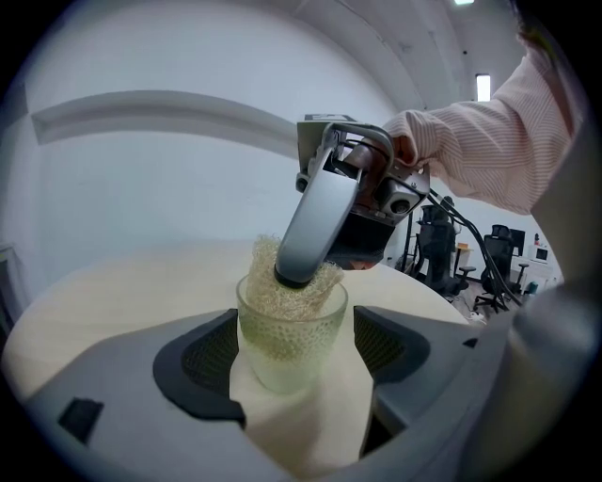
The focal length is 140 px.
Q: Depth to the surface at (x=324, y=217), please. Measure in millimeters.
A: 74 millimeters
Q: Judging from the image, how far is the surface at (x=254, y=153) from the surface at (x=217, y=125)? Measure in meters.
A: 0.256 meters
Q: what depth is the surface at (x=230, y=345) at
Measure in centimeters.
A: 6.3 centimeters
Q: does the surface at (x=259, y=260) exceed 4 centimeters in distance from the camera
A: yes
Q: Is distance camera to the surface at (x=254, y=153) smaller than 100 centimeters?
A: yes
